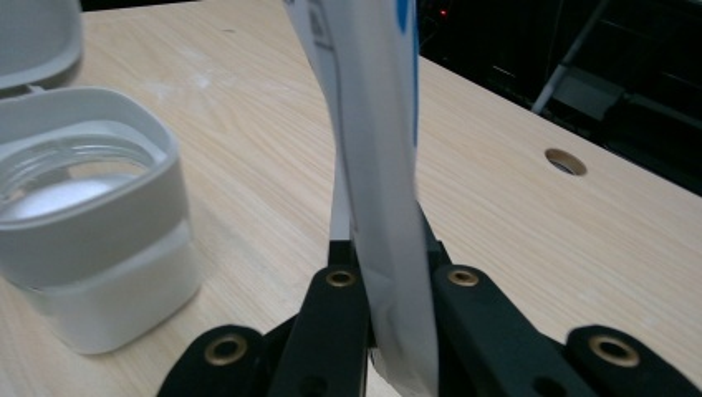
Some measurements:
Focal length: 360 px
### Which sits in front relative to the camera, the point at (x=485, y=202) or the point at (x=636, y=366)?
point at (x=636, y=366)

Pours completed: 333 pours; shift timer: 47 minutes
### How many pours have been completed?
333 pours

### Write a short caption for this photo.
Robot gripper at work over a wooden table

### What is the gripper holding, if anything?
A white packet with blue markings

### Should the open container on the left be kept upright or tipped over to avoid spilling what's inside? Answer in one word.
Upright

